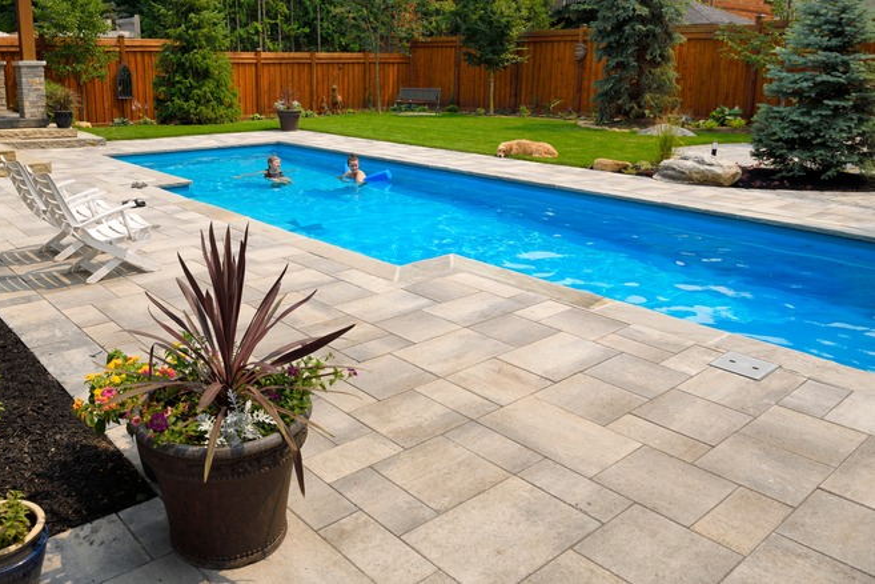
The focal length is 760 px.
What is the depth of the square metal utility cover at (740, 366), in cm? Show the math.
Edge pixels: (709, 364), (779, 366)
Real span ≈ 39.1 cm
Span in the image = √((779 - 709)² + (366 - 364)²) = 70 px
Distance = focal length · real span / span in the image = 760 · 39.1 / 70 = 424.5 cm
